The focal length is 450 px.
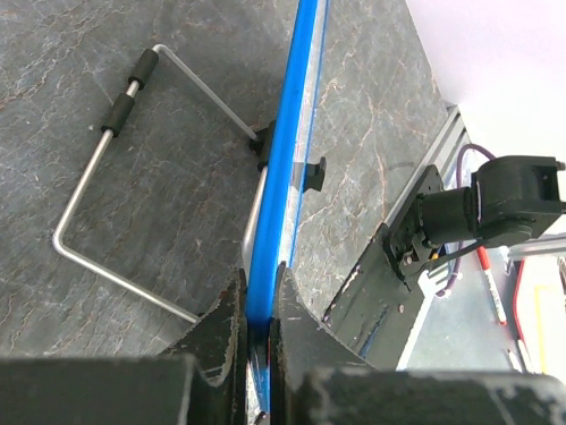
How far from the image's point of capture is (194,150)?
0.30 m

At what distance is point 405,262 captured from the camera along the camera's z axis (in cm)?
49.2

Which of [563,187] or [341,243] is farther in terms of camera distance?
[563,187]

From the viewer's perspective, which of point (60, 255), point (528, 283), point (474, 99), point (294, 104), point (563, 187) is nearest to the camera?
point (294, 104)

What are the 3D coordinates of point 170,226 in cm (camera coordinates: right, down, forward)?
(-7.1, 0.9, 27.7)

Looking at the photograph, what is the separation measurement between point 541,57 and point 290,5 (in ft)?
1.44

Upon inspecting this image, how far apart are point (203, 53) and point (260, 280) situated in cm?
26.9

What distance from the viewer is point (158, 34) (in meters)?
0.30

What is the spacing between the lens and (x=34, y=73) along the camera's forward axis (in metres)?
0.23

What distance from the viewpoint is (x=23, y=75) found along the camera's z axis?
0.735 feet

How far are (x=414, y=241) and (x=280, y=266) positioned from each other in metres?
0.41

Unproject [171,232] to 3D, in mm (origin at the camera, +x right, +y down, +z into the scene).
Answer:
(-70, 13, 277)

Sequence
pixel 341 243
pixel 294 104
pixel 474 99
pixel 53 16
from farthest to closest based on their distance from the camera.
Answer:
pixel 474 99 → pixel 341 243 → pixel 53 16 → pixel 294 104

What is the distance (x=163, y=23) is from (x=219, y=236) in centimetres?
15.1

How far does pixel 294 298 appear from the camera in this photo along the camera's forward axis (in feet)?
0.38

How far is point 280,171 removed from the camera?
0.11 meters

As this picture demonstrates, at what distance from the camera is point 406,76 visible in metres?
0.63

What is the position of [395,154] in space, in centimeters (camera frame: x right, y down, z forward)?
(13.7, -7.1, 55.1)

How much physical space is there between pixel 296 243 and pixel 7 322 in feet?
0.73

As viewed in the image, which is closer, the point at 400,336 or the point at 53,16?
the point at 53,16

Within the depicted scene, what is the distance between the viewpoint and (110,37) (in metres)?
0.27

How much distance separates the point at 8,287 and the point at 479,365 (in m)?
0.22

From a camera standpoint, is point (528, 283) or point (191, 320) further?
point (528, 283)
